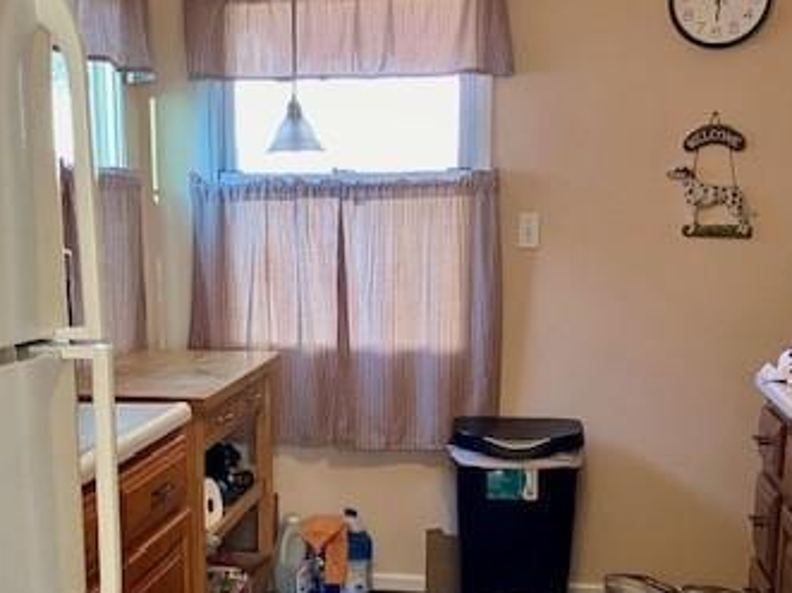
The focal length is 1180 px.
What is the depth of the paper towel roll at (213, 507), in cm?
330.7
